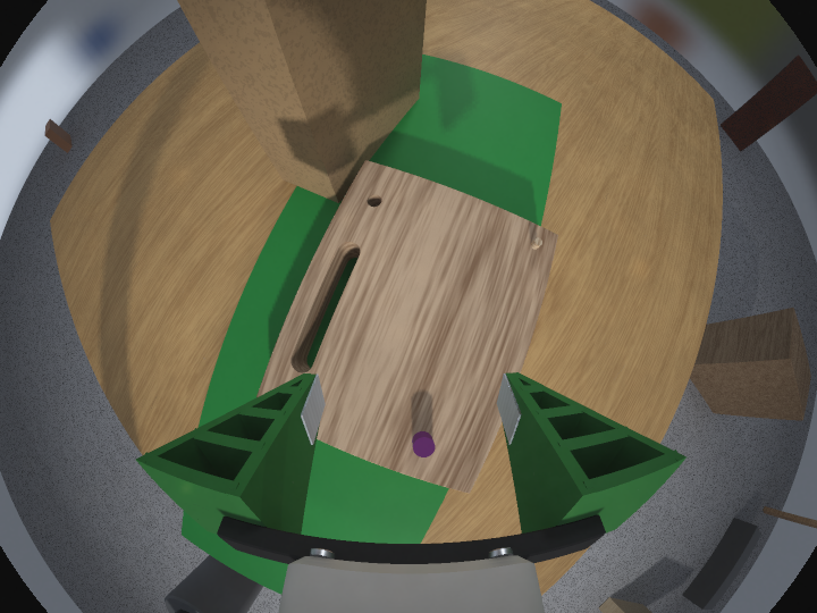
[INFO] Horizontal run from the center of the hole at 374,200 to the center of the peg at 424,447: 6 inches
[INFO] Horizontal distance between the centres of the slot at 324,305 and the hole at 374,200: 3 inches
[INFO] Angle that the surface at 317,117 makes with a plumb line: 0°
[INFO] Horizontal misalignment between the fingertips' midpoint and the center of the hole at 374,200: 5 inches
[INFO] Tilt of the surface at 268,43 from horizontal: 90°
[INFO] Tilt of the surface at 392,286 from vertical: 90°
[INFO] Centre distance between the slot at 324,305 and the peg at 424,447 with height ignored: 4 inches
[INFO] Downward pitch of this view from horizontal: 81°
